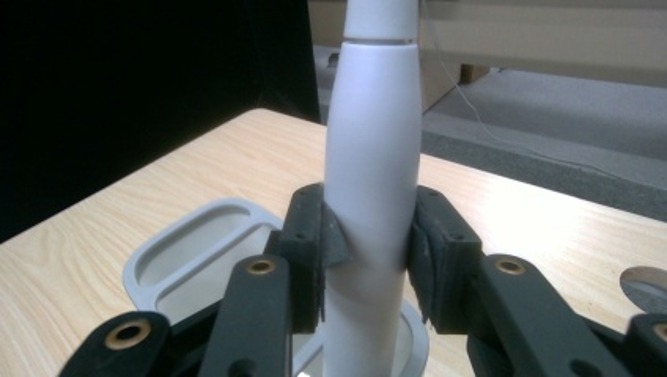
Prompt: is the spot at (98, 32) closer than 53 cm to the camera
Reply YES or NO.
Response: NO

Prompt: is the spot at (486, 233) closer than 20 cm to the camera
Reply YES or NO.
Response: NO

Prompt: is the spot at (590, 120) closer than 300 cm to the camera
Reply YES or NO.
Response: YES

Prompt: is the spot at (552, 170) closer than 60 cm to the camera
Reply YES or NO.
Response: NO

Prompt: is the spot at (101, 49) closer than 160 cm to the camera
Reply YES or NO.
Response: YES

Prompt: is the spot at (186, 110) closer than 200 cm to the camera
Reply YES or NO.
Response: YES

